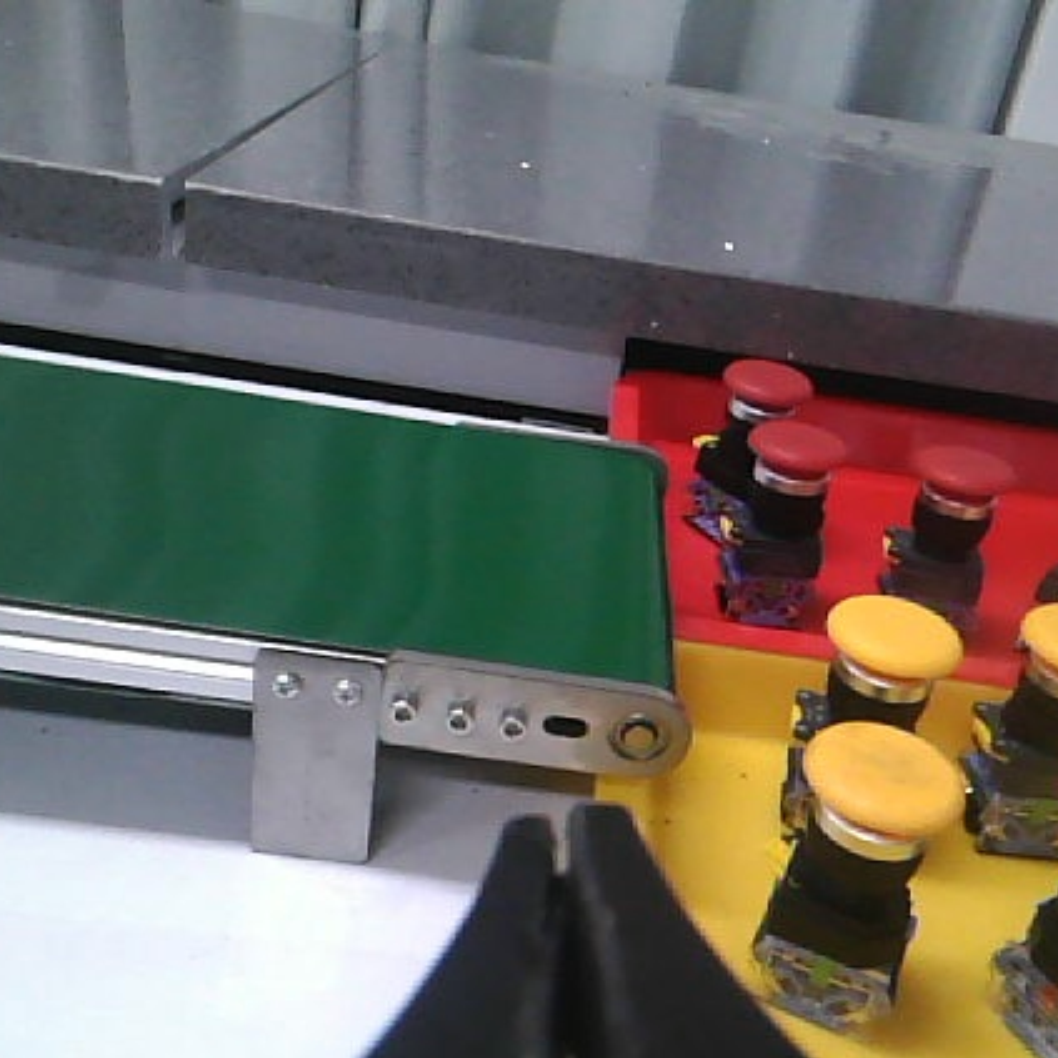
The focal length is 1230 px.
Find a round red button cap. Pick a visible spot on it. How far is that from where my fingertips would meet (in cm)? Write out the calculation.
Where the fingertips would meet: pixel (589, 909), depth ≈ 11.7 cm
Round red button cap: pixel (769, 386), depth ≈ 50.6 cm
Ahead = object depth − fingertip depth = 50.6 − 11.7 = 38.9 cm
Right of the fingertips ≈ 8.4 cm
Down from the fingertips ≈ -10.8 cm
Straight-line distance = √(ahead² + right² + down²) = √(38.9² + 8.4² + (-10.8)²) = 41.2 cm
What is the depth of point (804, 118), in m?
1.07
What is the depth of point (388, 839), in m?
0.36
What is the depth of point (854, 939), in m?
0.30
